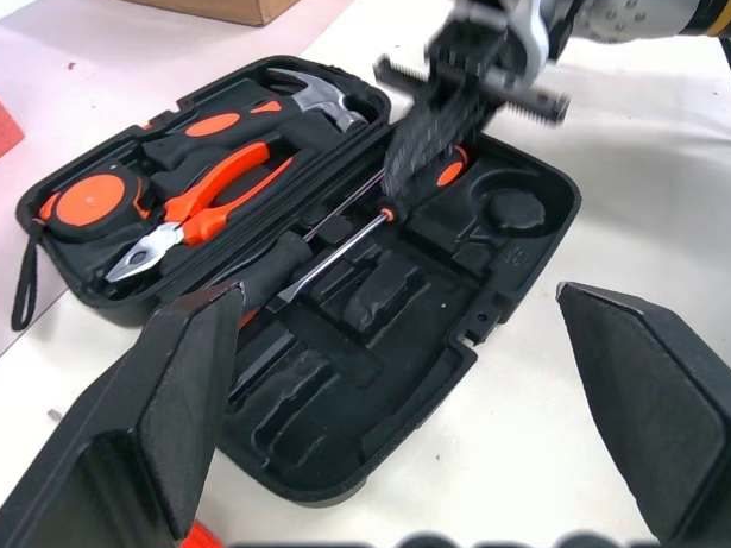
From the camera, how far is the hammer near (300, 100), in inches? About 13.8 inches.
So how far away from us is point (14, 375) in this picture, in inches? About 9.8 inches.
I'd like to know which is nearer the camera: point (178, 151) or point (568, 24). Point (568, 24).
Please determine how far apart point (14, 375) and the hammer near (300, 100) are. [inches] About 10.0 inches.
Depth estimate for point (258, 457), please. [inches] About 7.8 inches.
What's the camera depth reading for point (12, 363), in inches? About 10.0 inches.
Could you figure out which of point (726, 521) and point (501, 235) is farther away? Point (501, 235).
